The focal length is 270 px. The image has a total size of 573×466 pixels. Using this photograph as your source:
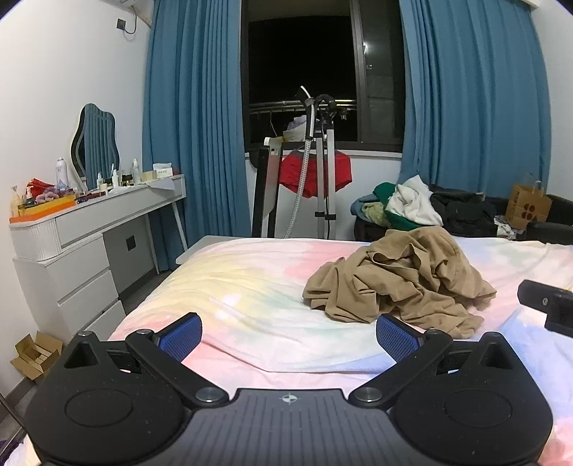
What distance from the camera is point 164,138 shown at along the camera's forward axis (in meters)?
1.794

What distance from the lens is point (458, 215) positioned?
3.791 ft

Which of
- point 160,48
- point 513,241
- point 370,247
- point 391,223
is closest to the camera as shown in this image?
point 370,247

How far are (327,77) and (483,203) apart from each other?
134.5 cm

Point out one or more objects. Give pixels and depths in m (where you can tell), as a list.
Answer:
- bed (250,273): 0.535 m
- dark window (297,63)
- white dresser (81,245): 0.904 m
- garment steamer stand (321,161)
- wavy-edged mirror (93,142)

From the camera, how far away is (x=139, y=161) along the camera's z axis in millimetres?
1744

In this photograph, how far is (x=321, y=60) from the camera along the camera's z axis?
1694mm

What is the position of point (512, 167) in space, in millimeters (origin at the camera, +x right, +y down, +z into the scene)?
(1600, -499, 1388)

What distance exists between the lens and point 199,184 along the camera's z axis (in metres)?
1.857

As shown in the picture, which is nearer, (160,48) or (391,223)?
(391,223)

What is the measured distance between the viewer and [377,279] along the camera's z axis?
1.267 feet

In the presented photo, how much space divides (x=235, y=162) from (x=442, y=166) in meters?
1.388

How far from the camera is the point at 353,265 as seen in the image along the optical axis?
1.363 ft

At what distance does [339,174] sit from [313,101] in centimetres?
43.1

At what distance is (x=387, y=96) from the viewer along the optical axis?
5.391ft

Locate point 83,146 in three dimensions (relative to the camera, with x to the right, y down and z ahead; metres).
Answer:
(-1.156, -0.515, 1.170)

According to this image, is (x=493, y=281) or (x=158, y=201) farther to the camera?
(x=158, y=201)

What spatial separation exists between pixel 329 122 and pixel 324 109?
0.068 meters
